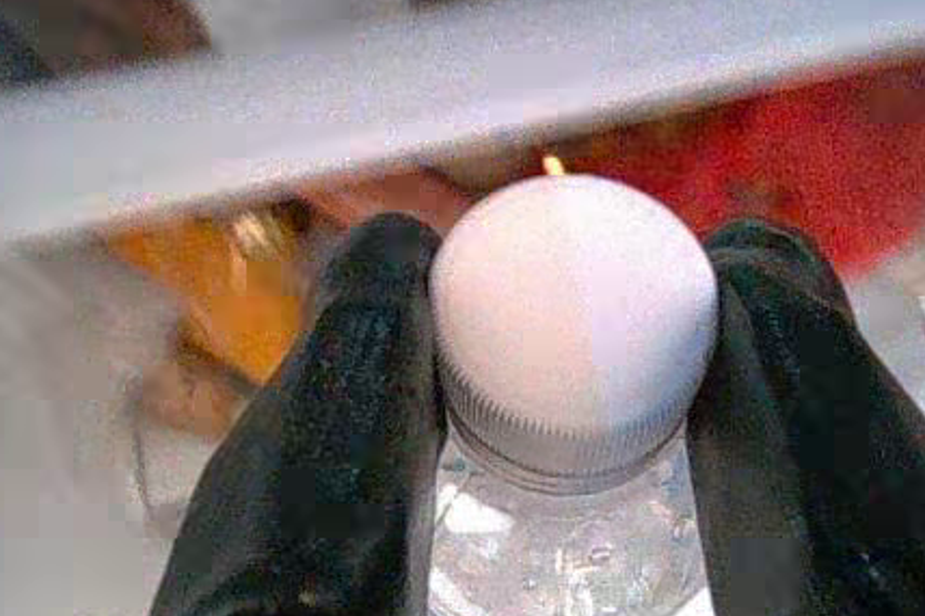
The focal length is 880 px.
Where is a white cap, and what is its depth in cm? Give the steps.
Position in the image: (571, 286)
Edges: (573, 176), (573, 487)
Size in the image = 487 - 176 = 311 px
Physical size ~ 3.1 cm
Distance = focal length * physical size / size in the image = 880 * 3.1 / 311 = 8.8 cm
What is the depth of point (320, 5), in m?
0.283
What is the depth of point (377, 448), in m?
0.064
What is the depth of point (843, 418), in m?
0.067
